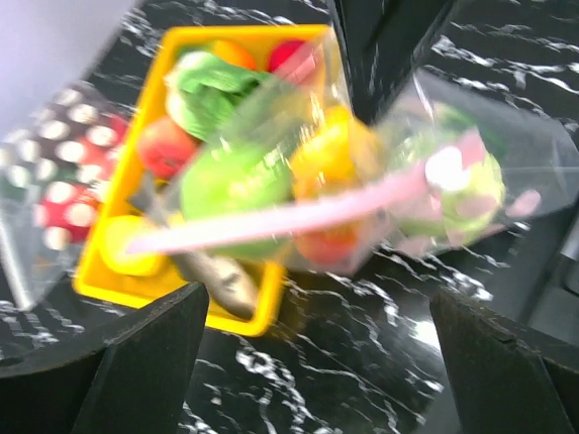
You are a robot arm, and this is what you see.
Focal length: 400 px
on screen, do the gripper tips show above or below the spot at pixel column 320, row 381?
Above.
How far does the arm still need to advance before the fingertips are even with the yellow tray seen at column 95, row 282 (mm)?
181
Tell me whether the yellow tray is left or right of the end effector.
left
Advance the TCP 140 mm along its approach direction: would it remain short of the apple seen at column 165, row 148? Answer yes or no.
Yes.
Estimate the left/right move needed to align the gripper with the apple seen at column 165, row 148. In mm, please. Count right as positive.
-191
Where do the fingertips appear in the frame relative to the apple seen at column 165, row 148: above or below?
Below.
